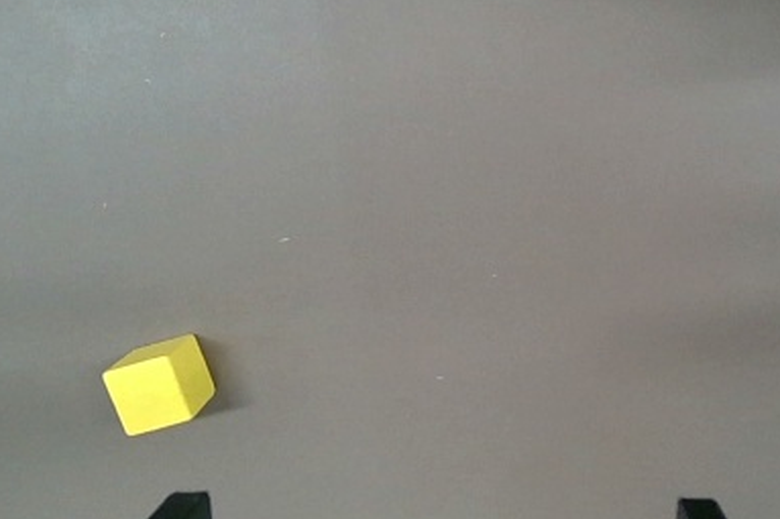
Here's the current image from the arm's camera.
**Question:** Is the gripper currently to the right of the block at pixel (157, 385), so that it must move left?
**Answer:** yes

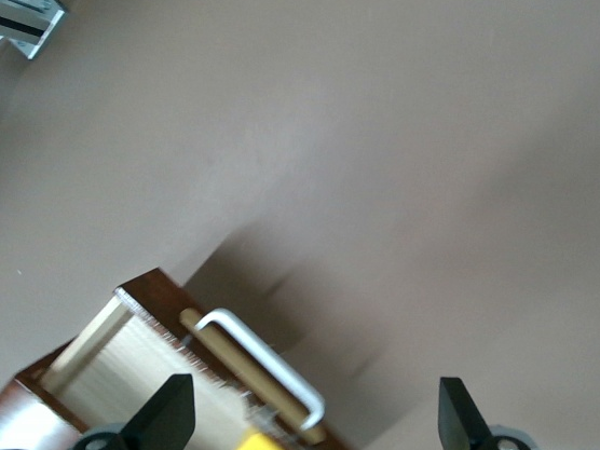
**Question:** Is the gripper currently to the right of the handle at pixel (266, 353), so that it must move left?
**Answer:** yes

